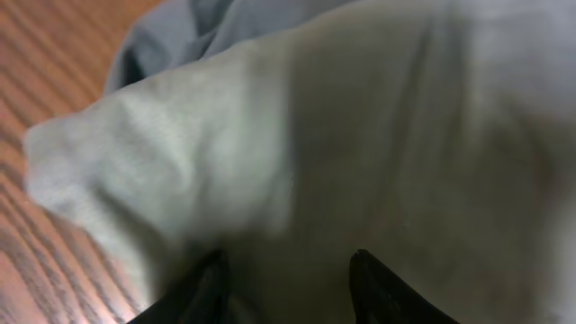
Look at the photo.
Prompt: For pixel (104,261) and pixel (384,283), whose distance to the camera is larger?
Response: Pixel (104,261)

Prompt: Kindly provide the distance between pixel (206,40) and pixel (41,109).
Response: 9.1 centimetres

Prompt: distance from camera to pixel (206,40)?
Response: 14.4 centimetres

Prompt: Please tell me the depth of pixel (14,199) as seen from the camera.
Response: 13.6 centimetres

